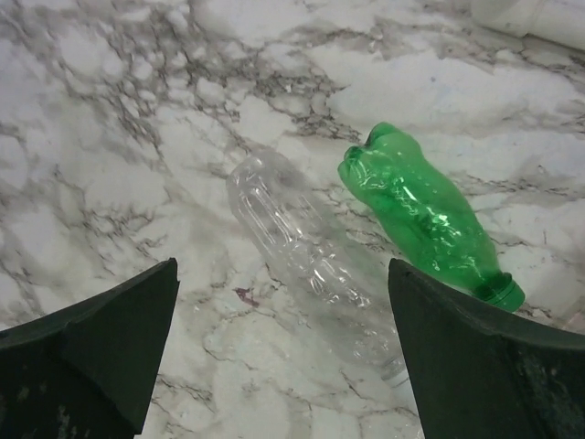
| gap fingertips the bottle at pixel (421, 209) | 136 mm. |
